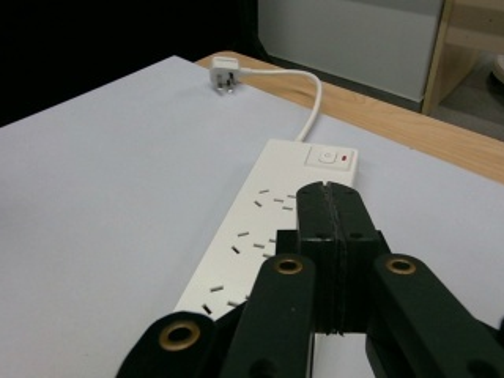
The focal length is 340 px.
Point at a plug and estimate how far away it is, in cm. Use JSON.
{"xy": [226, 66], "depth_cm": 42.7}
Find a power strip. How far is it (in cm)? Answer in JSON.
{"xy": [295, 164], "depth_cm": 29.1}
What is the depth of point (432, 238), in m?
0.259
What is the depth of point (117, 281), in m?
0.246
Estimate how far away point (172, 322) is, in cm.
6.0
